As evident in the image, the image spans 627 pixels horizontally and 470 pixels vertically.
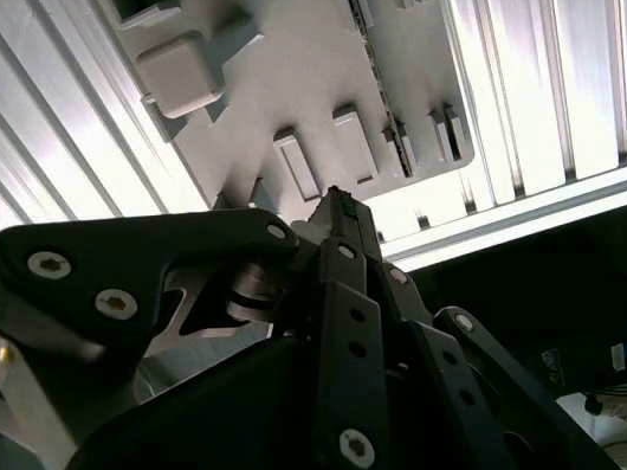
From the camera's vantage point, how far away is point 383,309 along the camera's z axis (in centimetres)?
11.5

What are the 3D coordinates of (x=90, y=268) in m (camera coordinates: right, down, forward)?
(-0.038, 0.006, 0.079)

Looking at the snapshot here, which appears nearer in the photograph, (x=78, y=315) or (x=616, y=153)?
(x=78, y=315)

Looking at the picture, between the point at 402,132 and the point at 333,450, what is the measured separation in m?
0.302

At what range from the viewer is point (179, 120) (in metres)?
0.337

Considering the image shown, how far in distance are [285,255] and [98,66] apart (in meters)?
0.298

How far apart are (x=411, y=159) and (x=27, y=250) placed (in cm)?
28.7

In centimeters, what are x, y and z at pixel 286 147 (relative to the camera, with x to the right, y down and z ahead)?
(-2.0, -6.4, 34.8)

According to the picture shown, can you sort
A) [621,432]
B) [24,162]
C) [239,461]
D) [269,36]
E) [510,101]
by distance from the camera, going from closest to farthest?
[239,461] < [269,36] < [510,101] < [24,162] < [621,432]

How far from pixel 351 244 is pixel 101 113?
300 millimetres

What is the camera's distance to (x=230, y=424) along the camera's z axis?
6.8 centimetres

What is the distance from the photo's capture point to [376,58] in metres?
0.324

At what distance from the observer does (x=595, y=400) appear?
1426 millimetres

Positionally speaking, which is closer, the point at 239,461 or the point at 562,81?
the point at 239,461

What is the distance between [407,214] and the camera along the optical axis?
39.2 cm

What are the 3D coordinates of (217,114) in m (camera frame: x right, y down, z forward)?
(-0.066, -0.082, 0.322)

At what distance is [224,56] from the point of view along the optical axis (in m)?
0.223

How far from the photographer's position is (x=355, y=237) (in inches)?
5.63

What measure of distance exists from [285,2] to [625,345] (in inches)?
45.01

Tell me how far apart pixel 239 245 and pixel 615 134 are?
0.356 m

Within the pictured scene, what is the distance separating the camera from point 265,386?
7.8cm

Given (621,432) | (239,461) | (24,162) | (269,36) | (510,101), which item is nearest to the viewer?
(239,461)

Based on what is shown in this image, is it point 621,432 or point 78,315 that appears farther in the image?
point 621,432
